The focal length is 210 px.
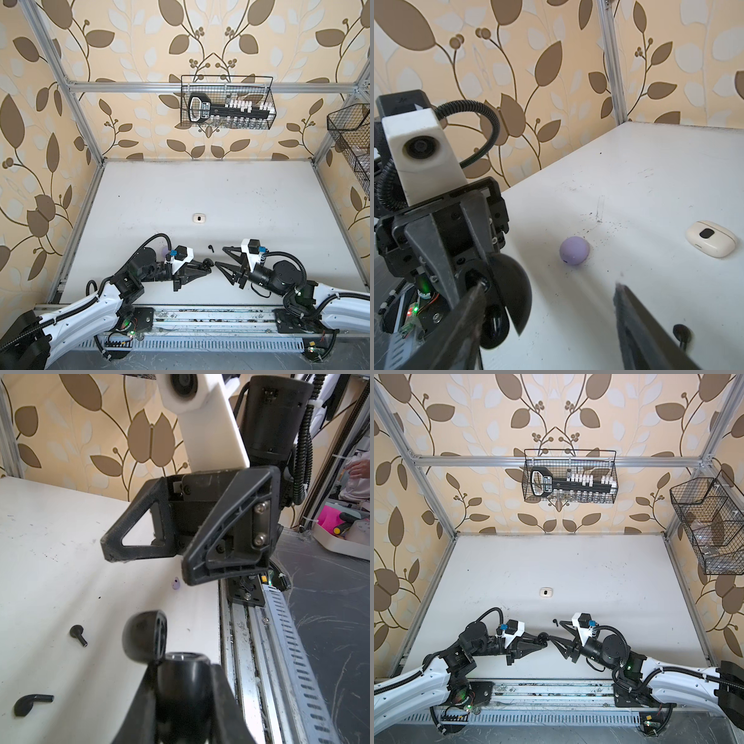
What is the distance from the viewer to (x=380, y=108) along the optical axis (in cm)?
12.5

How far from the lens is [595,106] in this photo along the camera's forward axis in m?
0.83

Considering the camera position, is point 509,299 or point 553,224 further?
point 553,224

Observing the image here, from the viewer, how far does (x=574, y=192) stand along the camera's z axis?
20.91 inches

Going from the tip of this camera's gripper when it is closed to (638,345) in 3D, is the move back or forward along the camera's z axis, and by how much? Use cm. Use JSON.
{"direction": "back", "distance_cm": 2.2}

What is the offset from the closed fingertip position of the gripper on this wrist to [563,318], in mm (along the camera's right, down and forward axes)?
(11, 121, 189)

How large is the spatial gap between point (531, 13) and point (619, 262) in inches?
27.48

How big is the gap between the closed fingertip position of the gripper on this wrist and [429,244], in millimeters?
101

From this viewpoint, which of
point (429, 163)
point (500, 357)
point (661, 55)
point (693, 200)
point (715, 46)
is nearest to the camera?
point (429, 163)

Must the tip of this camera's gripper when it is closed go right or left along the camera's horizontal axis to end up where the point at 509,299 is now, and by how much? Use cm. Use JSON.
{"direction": "left", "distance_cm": 2.3}

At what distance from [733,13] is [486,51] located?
0.62 metres

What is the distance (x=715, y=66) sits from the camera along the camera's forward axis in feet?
1.82

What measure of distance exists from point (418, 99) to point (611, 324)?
0.30 meters

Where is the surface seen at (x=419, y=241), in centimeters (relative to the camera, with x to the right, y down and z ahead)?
(-10.1, 3.9, 14.5)

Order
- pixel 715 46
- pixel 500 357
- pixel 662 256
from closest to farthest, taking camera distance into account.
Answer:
1. pixel 500 357
2. pixel 662 256
3. pixel 715 46

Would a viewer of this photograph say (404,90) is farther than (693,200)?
Yes

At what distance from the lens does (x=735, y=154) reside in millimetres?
467

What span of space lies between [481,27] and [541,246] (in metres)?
0.58

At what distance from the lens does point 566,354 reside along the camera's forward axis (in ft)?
0.82

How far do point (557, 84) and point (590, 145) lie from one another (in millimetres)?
236

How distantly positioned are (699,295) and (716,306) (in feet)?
0.06

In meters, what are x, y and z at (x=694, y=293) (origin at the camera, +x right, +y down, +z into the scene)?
(0.164, 0.124, 0.266)

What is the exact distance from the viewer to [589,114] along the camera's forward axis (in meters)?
0.83

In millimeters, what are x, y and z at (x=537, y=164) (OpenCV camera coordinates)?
(-81, -71, 777)

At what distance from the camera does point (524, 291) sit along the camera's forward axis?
0.395 ft

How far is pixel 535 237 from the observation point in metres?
0.43

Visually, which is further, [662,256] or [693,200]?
[693,200]
